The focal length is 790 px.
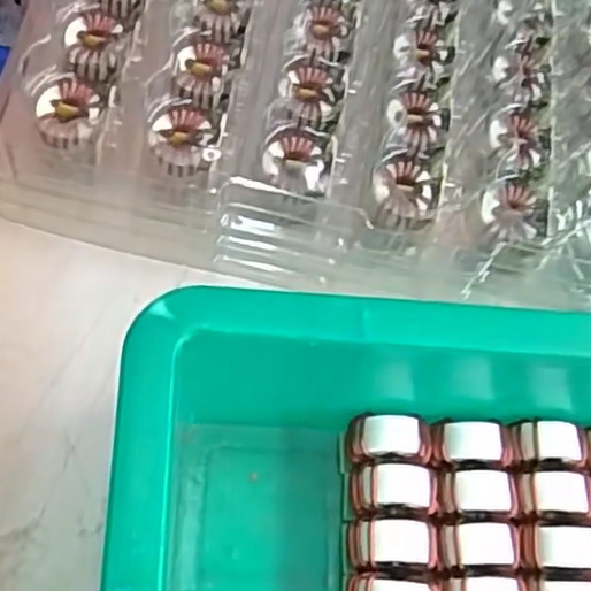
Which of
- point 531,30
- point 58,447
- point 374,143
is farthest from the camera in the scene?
point 531,30

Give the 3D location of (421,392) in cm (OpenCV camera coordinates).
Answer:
(3.8, 2.8, 24.0)

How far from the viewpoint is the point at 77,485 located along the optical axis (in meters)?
0.257

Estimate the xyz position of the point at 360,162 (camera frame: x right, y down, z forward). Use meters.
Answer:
(0.023, -0.048, 0.283)

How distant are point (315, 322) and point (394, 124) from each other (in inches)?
4.58

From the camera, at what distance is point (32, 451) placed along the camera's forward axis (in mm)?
259

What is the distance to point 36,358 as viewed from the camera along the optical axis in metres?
0.269

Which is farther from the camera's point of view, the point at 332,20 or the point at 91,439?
the point at 332,20

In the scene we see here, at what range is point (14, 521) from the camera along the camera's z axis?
25.2 cm

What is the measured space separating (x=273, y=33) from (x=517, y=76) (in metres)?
0.100

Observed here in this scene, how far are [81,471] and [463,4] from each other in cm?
23.2

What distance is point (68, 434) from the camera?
0.261m

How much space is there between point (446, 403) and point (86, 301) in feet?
0.419

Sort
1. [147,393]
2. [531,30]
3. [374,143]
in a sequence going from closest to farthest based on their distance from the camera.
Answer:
[147,393]
[374,143]
[531,30]

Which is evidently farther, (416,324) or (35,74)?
(35,74)

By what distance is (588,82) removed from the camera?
0.313 meters

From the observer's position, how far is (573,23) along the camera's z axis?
0.326 meters

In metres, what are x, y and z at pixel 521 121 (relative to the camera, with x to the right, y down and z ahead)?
(0.088, -0.068, 0.303)

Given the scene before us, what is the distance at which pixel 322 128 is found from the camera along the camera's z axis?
28.6cm

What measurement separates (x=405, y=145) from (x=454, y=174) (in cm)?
2.1

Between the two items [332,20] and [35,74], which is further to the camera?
[332,20]

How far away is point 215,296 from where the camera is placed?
0.205 metres
